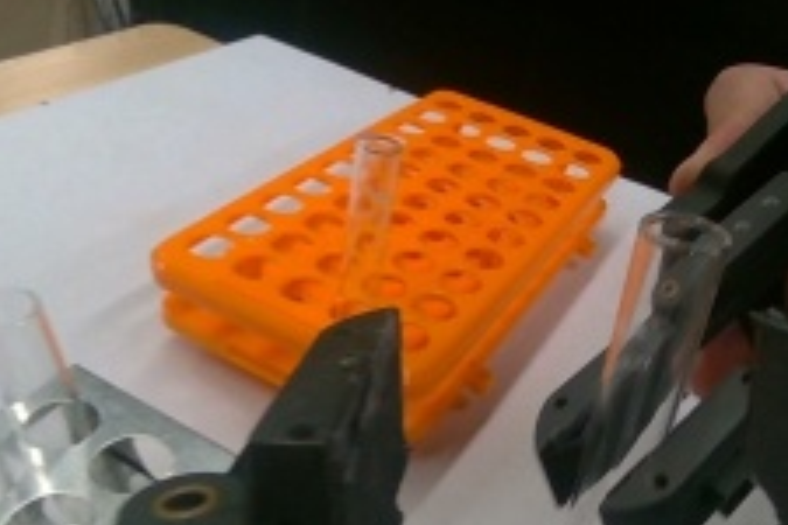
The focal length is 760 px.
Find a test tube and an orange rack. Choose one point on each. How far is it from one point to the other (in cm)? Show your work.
Test tube: pixel (677, 253), depth ≈ 12.0 cm
Orange rack: pixel (502, 180), depth ≈ 38.7 cm
Difference across the image ≈ 7.7 cm
Depth difference = 38.7 - 12.0 = 26.7 cm
Distance = √(difference across the image² + depth difference²) = √(7.7² + 26.7²) = 27.8 cm
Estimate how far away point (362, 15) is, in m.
1.265
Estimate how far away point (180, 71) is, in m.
0.522
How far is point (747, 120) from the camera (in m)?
0.186
